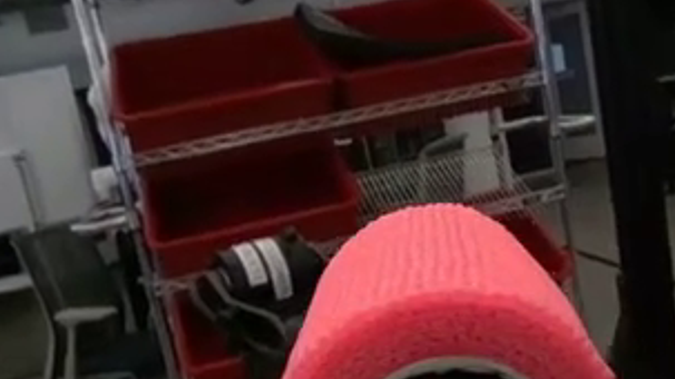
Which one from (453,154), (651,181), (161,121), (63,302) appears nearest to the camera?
(651,181)

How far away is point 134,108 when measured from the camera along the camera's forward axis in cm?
195.3

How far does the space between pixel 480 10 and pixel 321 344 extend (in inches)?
84.52

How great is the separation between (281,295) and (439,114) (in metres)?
1.616

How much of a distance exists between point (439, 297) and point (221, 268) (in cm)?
41.6

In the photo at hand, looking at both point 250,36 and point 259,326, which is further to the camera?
point 250,36

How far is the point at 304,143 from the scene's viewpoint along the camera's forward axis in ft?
6.407

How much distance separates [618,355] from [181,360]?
147.5 centimetres

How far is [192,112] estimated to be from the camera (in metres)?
1.820

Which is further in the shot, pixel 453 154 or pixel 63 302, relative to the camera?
pixel 63 302

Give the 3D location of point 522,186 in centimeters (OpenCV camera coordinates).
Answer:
(61.3, -0.9, 236.3)

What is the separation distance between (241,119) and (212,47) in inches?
10.86

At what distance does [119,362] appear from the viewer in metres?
2.979

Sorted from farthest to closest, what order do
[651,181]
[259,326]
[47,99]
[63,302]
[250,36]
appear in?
[47,99] > [63,302] > [250,36] > [651,181] > [259,326]

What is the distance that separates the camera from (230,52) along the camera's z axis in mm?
2021

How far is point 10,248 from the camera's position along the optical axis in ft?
15.752

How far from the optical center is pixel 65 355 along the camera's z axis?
298.1cm

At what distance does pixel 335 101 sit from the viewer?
1.945 metres

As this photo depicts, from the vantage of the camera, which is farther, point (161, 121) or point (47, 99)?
point (47, 99)

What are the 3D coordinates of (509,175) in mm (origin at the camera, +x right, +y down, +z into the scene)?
(589, -47, 2452)

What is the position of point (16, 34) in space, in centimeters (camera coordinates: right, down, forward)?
(-216.1, -103.5, 510.3)

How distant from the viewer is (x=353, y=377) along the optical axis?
9.1cm

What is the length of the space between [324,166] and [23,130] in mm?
3289
